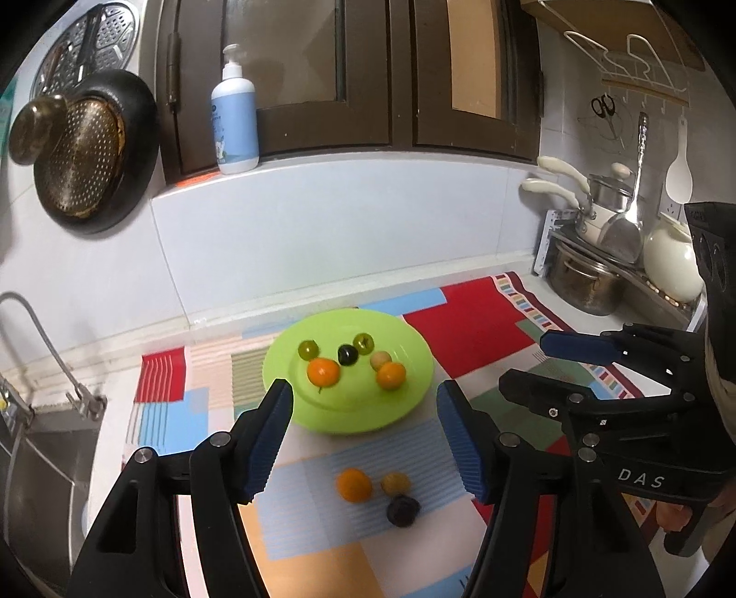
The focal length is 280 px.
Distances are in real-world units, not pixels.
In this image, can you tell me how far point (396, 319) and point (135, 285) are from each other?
0.40 metres

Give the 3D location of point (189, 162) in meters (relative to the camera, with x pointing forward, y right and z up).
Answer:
(0.312, -0.256, 0.219)

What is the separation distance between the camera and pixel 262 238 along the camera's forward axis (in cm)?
36.0

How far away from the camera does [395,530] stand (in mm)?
197

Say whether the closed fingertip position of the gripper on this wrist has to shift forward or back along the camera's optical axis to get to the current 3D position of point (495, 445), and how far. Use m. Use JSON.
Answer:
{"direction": "back", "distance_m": 0.059}

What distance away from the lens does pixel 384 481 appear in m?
0.23

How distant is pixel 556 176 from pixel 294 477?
732mm

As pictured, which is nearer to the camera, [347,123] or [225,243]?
[225,243]

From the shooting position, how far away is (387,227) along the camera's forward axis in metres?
0.42

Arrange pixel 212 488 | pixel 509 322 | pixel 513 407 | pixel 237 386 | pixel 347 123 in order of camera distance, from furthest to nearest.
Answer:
1. pixel 509 322
2. pixel 347 123
3. pixel 237 386
4. pixel 513 407
5. pixel 212 488

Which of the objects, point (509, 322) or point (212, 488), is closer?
point (212, 488)

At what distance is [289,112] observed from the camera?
329mm

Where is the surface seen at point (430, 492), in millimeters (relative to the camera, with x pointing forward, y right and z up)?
(227, 63, -173)

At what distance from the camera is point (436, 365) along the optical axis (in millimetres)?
367

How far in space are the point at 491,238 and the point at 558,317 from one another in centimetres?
20.5

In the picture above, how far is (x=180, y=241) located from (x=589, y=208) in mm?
719

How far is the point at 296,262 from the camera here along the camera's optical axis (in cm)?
39.9

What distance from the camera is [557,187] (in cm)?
40.8

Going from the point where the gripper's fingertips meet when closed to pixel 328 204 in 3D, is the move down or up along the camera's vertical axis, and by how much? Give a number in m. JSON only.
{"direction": "up", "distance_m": 0.184}

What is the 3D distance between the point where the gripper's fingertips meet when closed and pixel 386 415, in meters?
0.18

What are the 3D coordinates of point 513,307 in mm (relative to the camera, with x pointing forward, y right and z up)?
(473, 274, 9)

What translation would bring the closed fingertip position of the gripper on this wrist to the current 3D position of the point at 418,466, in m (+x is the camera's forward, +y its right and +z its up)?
(0.122, 0.054, -0.121)

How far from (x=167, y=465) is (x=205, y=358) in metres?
0.36

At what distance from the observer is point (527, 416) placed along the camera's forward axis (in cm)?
28.8

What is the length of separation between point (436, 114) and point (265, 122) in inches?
11.31

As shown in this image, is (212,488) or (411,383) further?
(411,383)

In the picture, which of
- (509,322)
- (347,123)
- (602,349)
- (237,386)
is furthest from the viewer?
(509,322)
